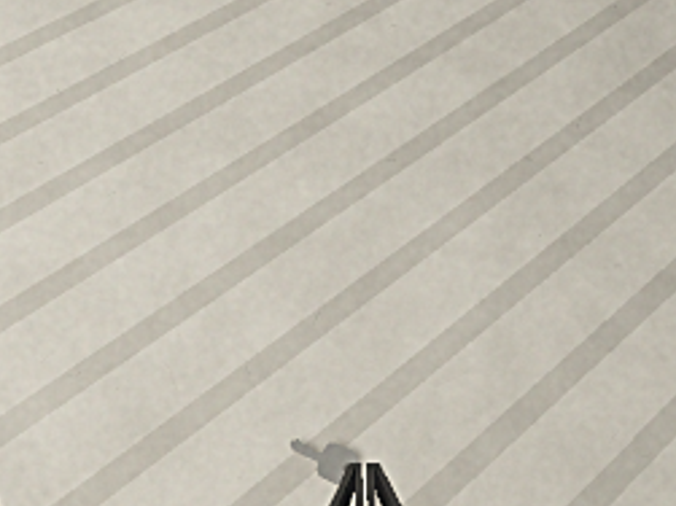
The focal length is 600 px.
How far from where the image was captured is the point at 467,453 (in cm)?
36.9

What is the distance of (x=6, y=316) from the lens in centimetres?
38.1

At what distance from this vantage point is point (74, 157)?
16.30 inches

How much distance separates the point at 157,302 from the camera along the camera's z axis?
1.271 feet

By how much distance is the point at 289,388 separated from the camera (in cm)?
37.6

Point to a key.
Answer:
(327, 458)
